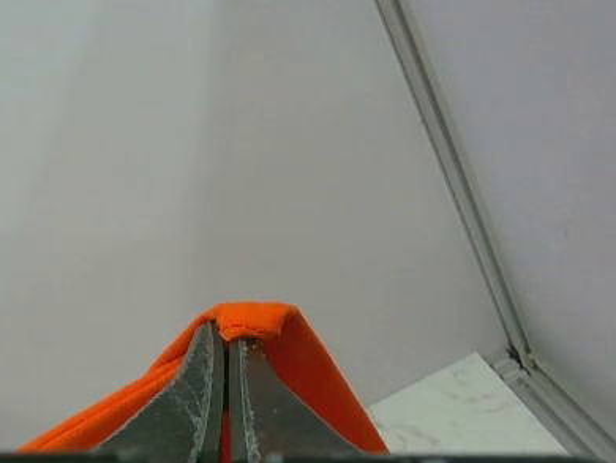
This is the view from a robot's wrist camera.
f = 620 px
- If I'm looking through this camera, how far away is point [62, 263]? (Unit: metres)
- 0.779 metres
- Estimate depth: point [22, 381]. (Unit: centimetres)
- 82.4 centimetres
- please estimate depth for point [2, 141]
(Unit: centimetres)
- 71.1 centimetres
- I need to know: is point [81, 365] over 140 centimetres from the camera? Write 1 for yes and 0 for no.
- 0
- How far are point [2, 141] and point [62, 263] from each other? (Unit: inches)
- 6.8 inches
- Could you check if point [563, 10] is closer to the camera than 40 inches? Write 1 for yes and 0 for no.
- 1
